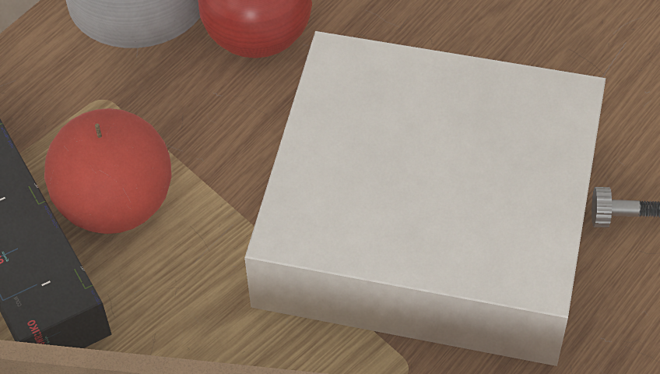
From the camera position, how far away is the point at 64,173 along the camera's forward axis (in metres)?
0.826

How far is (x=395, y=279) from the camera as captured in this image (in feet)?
2.577

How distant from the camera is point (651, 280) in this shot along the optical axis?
84.6 centimetres

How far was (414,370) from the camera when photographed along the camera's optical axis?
81.6 centimetres

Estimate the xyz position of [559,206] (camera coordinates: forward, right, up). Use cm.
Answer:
(81.0, 12.8, -1.1)

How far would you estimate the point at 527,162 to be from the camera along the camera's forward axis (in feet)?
2.718

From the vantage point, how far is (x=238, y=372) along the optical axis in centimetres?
73.2

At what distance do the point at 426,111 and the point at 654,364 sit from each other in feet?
0.636

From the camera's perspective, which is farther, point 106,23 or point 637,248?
point 106,23

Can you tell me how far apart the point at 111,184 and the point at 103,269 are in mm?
63

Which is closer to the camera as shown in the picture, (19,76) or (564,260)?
(564,260)

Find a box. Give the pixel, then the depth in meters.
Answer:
(429,197), 0.816 meters

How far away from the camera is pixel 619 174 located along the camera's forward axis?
0.890 meters

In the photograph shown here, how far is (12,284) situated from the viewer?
0.810 metres

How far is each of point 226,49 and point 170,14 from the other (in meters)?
0.044

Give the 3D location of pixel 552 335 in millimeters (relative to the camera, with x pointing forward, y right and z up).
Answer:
(788, 120, -80)

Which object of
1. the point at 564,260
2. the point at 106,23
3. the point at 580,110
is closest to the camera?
the point at 564,260

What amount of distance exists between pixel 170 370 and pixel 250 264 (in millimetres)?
91
